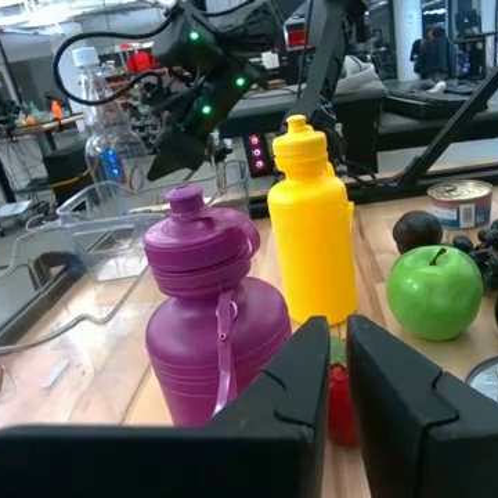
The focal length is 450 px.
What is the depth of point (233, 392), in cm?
19.1
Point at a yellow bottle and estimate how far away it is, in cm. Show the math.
Position in the image: (310, 206)
Edge pixels: (293, 117), (331, 322)
Size in the image = sqrt((331 - 293)^2 + (322 - 117)^2) = 208 px
Actual size ≈ 19.5 cm
Depth = focal length * actual size / size in the image = 450 * 19.5 / 208 = 42.2 cm
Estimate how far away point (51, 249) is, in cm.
65.1
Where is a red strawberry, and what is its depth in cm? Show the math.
Position in the image: (340, 417)
Edge pixels: (342, 342), (342, 444)
Size in the image = 444 - 342 = 102 px
Actual size ≈ 6.7 cm
Depth = focal length * actual size / size in the image = 450 * 6.7 / 102 = 29.6 cm
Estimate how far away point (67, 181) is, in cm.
456.2
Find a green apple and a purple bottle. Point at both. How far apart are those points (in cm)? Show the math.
Green apple: at (436, 285), depth ≈ 35.9 cm
Purple bottle: at (217, 329), depth ≈ 19.6 cm
Gap across the image ≈ 14.7 cm
Depth gap = 35.9 - 19.6 = 16.3 cm
Distance = sqrt(gap across the image^2 + depth gap^2) = sqrt(14.7^2 + 16.3^2) = 21.9 cm
